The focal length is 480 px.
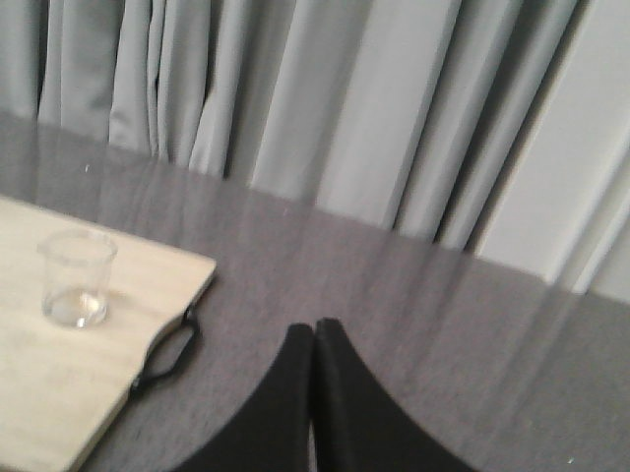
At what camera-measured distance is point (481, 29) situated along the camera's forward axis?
27.00 inches

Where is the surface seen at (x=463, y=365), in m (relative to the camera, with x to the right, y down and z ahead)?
(0.147, 0.143, 0.495)

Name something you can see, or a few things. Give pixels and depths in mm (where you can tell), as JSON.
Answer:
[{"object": "black handle", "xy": [164, 359], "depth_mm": 379}, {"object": "beaker", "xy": [77, 278]}]

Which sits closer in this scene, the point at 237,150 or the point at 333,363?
the point at 333,363

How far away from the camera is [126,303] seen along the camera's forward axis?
0.405 metres

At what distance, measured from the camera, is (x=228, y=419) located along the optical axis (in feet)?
1.134

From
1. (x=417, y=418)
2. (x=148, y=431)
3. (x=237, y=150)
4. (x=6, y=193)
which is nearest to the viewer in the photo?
(x=148, y=431)

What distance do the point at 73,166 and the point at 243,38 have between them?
11.98 inches

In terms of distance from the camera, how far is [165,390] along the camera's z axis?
354 mm

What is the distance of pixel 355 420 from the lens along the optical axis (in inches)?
2.90

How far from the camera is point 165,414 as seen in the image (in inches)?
13.18

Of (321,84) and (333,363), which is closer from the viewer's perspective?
(333,363)

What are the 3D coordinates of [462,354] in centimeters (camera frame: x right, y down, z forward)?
(15.2, 13.7, 51.4)

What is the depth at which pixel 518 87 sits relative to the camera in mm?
709

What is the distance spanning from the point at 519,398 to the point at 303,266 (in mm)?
271

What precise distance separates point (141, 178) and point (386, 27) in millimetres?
420

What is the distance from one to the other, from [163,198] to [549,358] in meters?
0.522

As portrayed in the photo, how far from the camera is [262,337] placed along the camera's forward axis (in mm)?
439
